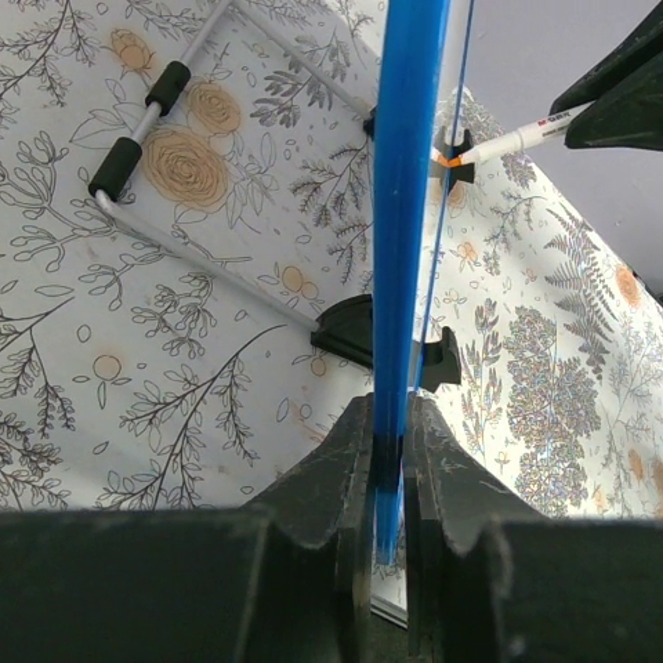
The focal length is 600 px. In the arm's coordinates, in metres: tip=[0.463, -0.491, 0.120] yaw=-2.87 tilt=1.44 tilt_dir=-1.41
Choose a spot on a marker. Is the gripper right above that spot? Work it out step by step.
Marker: pixel (550, 127)
Where the gripper would land: (216, 492)
Error right in the image ≈ 0.083 m
Error up in the image ≈ 0.162 m
Image right, in the arm's axes = (cos(yaw), sin(yaw)) = (cos(-2.87), sin(-2.87)) = (-0.963, -0.268)
Image up, in the arm's axes = (-sin(yaw), cos(yaw)) = (0.268, -0.963)
Move = error right × image right + error up × image up = 0.083 × (-0.963, -0.268) + 0.162 × (0.268, -0.963) = (-0.037, -0.178) m
Target = tip + move = (0.463, -0.491) + (-0.037, -0.178) = (0.426, -0.669) m
Length of the move = √((-0.037)² + (-0.178)²) = 0.182 m
Lined up (within 0.02 m)? 0.182 ≥ 0.02, so no
